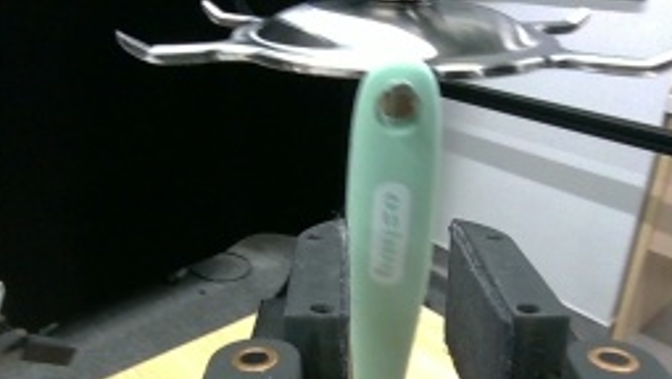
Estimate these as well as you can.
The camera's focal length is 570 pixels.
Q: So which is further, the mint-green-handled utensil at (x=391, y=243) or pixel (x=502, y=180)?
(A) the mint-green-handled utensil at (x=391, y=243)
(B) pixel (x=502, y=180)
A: (B) pixel (x=502, y=180)
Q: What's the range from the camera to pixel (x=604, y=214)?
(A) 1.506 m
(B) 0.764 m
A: (A) 1.506 m
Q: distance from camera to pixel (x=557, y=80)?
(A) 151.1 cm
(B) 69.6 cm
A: (A) 151.1 cm
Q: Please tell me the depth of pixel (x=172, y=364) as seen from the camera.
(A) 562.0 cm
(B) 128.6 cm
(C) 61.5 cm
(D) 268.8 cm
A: (C) 61.5 cm
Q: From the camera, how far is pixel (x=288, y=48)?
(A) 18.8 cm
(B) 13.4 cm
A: (B) 13.4 cm
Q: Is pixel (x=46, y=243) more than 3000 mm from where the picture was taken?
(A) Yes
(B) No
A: (B) No
